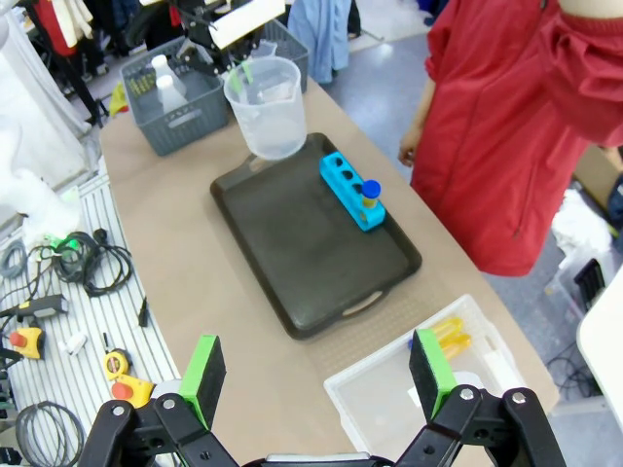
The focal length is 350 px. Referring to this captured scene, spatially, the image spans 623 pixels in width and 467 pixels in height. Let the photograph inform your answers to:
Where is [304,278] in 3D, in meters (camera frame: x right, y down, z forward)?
(-0.015, 0.071, 0.657)

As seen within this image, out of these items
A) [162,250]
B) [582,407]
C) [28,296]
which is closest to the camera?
[162,250]

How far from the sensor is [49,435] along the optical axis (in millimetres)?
625

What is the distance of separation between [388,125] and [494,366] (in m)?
1.74

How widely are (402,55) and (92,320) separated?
254.3 cm

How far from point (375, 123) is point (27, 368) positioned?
204.9 cm

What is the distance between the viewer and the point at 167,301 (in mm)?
650

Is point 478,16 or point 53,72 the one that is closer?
point 478,16

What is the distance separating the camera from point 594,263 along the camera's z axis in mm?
1254

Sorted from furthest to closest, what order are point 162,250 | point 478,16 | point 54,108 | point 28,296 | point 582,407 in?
point 54,108, point 582,407, point 28,296, point 162,250, point 478,16

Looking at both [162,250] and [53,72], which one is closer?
[162,250]

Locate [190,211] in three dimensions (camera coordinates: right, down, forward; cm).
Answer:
(-26.4, -6.2, 73.5)

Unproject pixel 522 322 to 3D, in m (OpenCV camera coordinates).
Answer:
(1.010, 0.395, 1.465)

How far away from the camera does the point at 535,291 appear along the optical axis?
152.7cm

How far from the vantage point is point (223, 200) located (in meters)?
0.73

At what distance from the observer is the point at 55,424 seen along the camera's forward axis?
636 mm

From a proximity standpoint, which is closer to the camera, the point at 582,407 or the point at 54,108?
the point at 582,407

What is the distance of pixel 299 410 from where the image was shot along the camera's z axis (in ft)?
1.83

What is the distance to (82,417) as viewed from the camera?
0.66m

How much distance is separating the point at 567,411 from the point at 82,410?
1598 millimetres

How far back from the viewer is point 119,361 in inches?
27.20

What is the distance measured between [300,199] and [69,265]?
0.66m

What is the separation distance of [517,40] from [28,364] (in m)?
1.33
